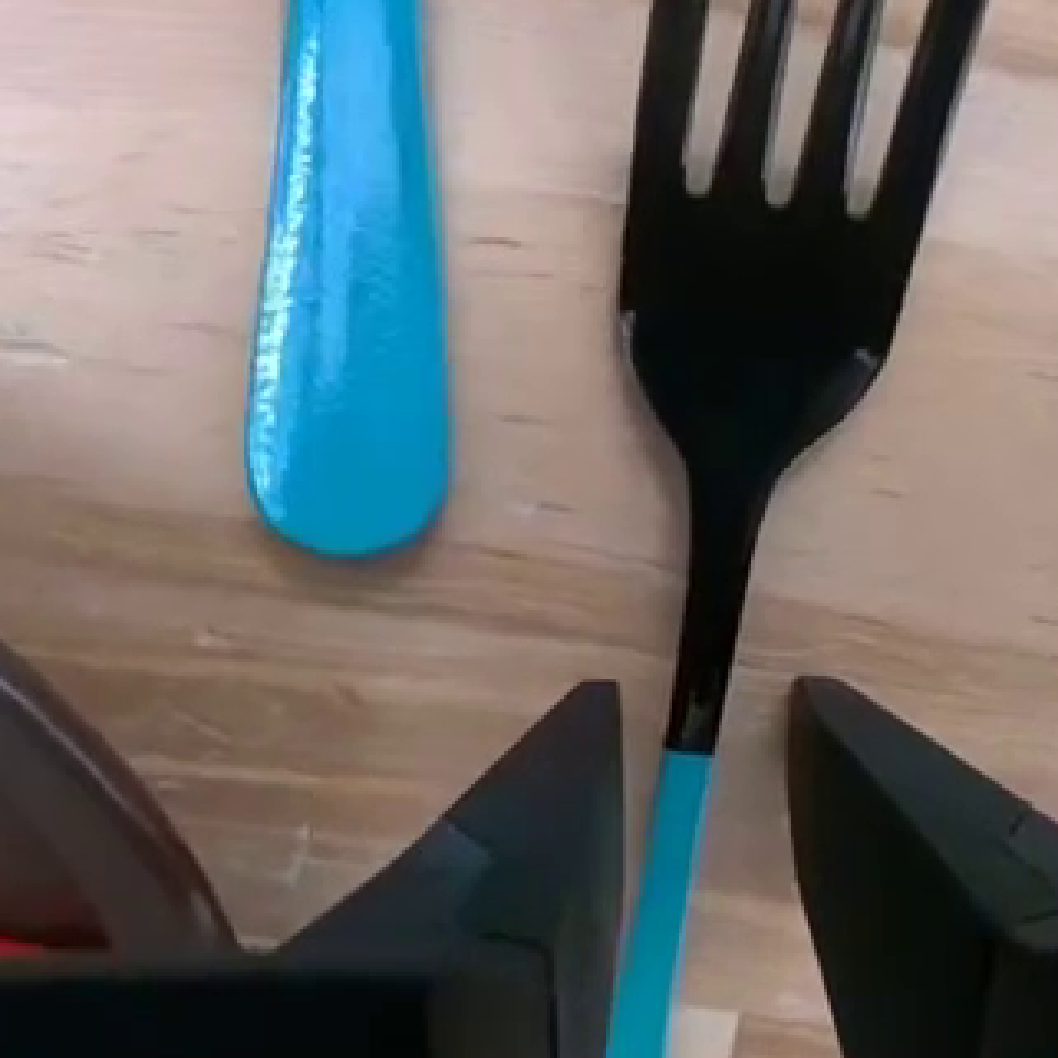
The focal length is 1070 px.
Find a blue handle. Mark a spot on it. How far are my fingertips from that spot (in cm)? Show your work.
Where the fingertips would meet: pixel (699, 720), depth ≈ 10.9 cm
Blue handle: pixel (351, 347), depth ≈ 9.7 cm
Ahead = object depth − fingertip depth = 9.7 − 10.9 = -1.2 cm
Right of the fingertips ≈ -3.3 cm
Down from the fingertips ≈ -3.6 cm
Straight-line distance = √(ahead² + right² + down²) = √((-1.2)² + (-3.3)² + (-3.6)²) = 5.0 cm
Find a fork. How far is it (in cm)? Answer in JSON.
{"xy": [759, 285], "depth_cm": 9.5}
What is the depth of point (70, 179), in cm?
9.8
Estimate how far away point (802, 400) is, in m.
0.10
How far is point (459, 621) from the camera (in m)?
0.11
